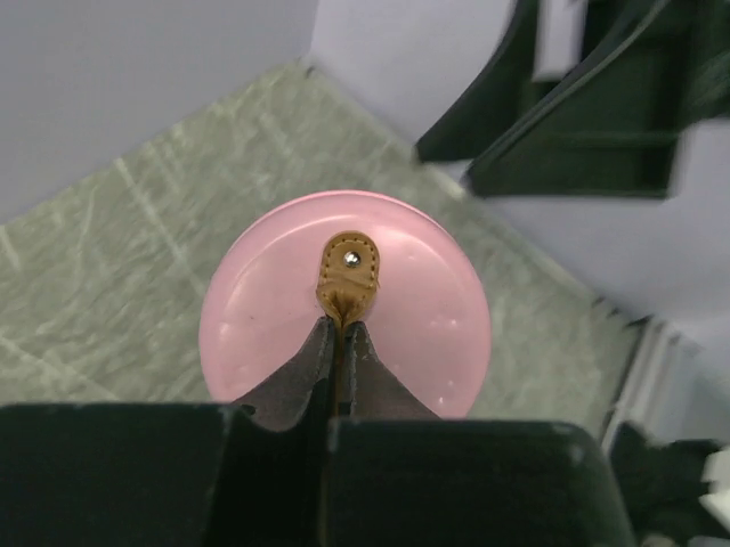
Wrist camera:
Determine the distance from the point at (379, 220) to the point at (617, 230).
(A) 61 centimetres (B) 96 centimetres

A

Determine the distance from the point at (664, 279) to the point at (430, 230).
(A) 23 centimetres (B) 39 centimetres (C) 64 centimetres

C

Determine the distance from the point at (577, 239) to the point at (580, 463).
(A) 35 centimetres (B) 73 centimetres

B

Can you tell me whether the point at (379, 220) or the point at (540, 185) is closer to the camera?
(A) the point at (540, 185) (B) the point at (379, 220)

B

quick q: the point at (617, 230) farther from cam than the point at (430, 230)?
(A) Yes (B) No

A

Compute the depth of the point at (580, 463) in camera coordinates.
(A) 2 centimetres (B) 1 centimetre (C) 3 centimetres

C

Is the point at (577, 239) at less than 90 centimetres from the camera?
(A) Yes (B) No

A

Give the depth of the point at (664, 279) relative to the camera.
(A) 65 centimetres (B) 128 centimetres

A

